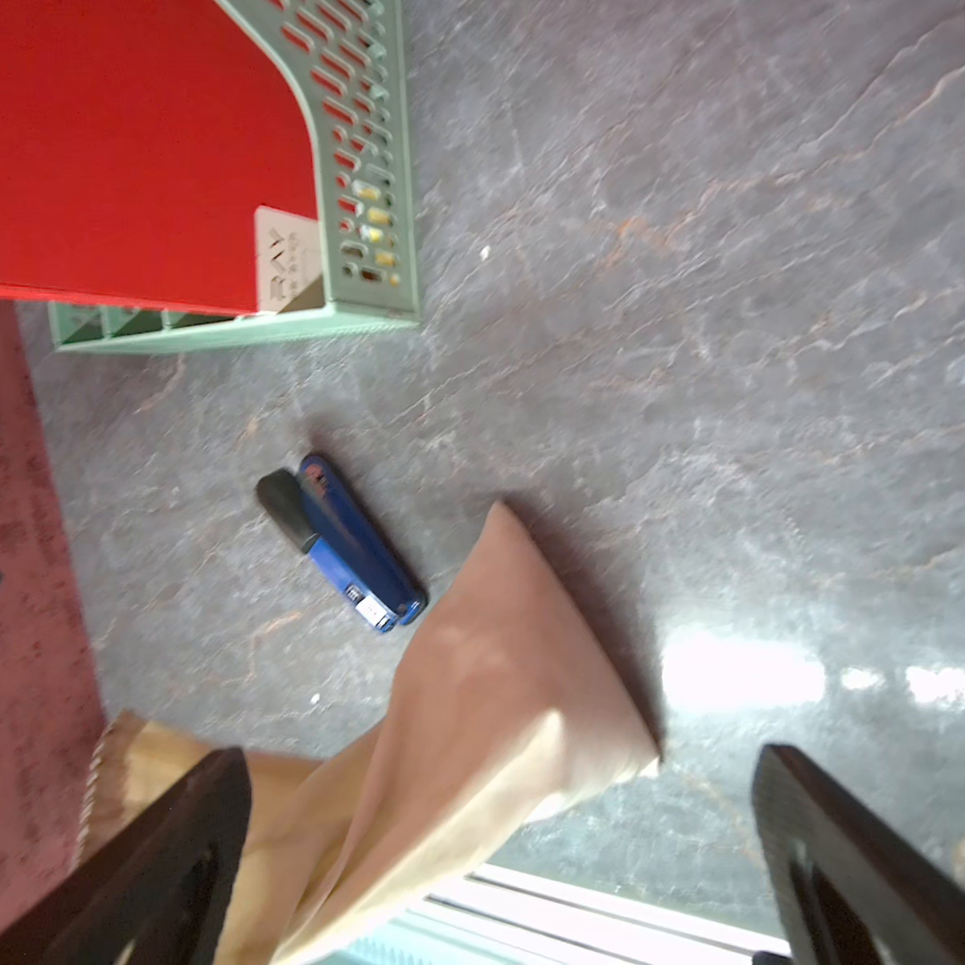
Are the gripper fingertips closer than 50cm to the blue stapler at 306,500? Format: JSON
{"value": true}
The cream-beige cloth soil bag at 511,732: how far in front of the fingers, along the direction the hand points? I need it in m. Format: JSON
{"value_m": 0.119}
